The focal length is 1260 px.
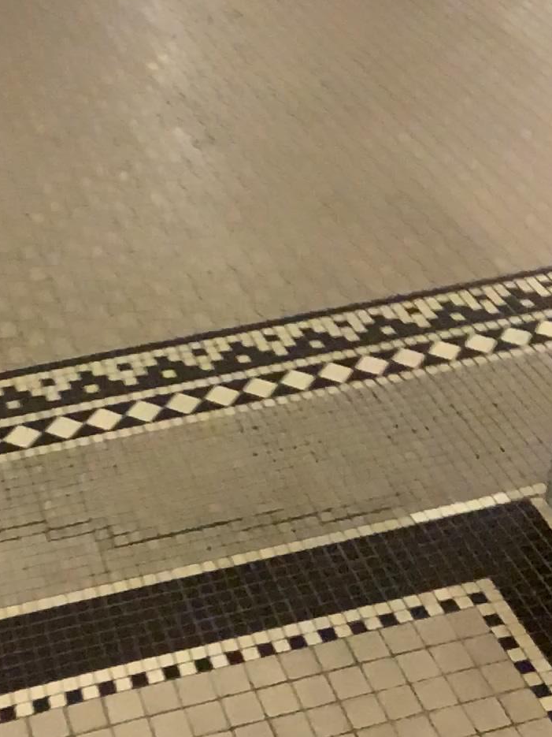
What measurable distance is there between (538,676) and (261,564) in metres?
0.37

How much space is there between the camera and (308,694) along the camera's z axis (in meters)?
1.46

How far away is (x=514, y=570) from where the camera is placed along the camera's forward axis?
1635 mm

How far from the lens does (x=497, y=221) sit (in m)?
2.39

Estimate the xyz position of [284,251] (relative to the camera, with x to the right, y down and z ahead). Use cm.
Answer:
(1, -21, 226)

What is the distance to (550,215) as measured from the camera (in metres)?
2.42

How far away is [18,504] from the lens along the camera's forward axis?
1711 millimetres

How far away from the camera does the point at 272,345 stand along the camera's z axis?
201cm

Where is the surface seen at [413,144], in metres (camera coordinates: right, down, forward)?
(0.28, -0.46, 2.62)

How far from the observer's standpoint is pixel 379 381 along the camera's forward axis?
196 centimetres

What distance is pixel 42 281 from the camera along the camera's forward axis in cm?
218

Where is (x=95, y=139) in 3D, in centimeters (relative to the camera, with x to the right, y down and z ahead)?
(-38, -48, 261)

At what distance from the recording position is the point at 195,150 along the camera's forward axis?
2566 mm
